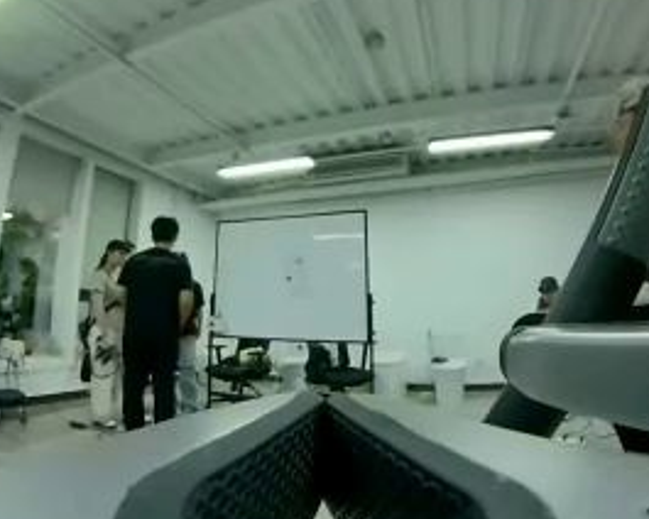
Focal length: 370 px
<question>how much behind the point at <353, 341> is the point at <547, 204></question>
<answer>158 centimeters</answer>
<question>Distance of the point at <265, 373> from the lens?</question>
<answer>342 centimeters</answer>
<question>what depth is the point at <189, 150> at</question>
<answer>384 centimeters</answer>
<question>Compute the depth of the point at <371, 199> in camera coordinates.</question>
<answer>459 centimeters</answer>
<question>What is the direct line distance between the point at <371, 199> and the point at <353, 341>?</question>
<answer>260 centimeters</answer>
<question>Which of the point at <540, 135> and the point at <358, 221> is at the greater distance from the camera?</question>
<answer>the point at <540, 135></answer>
